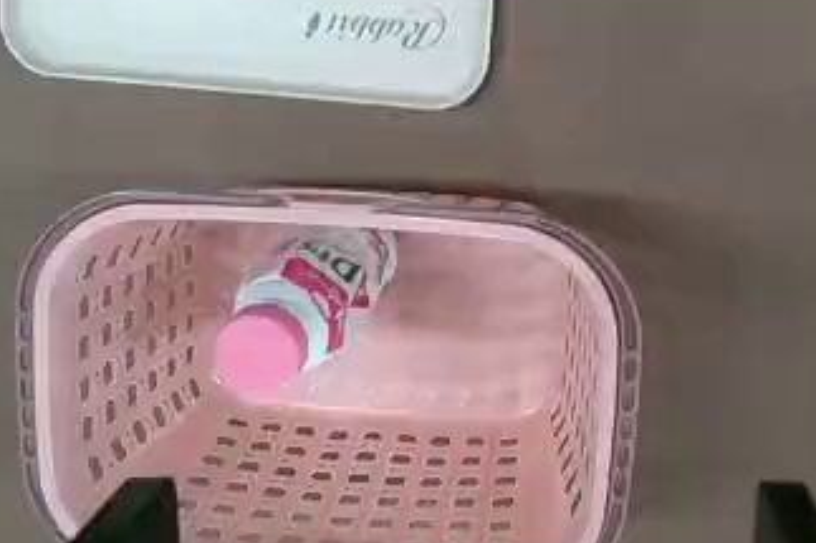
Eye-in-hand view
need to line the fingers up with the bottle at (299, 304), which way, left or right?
Left
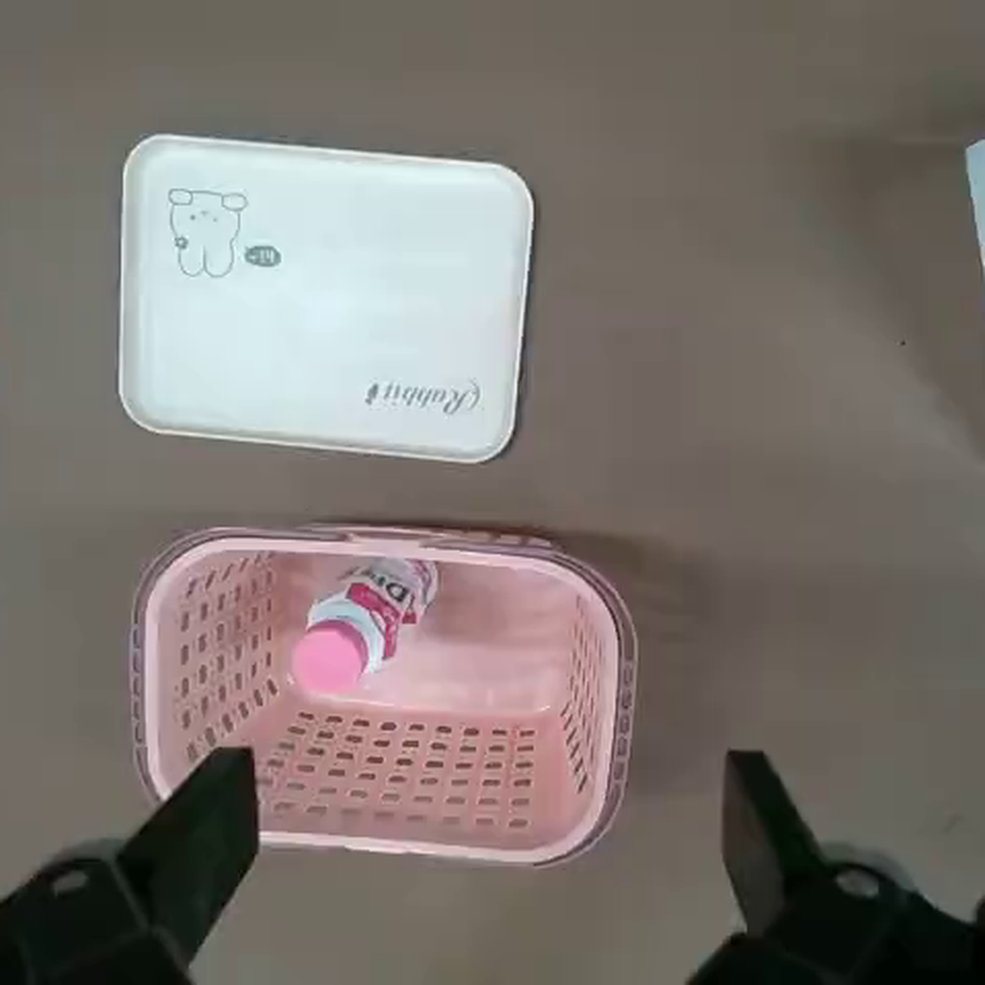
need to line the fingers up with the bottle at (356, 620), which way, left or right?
Left
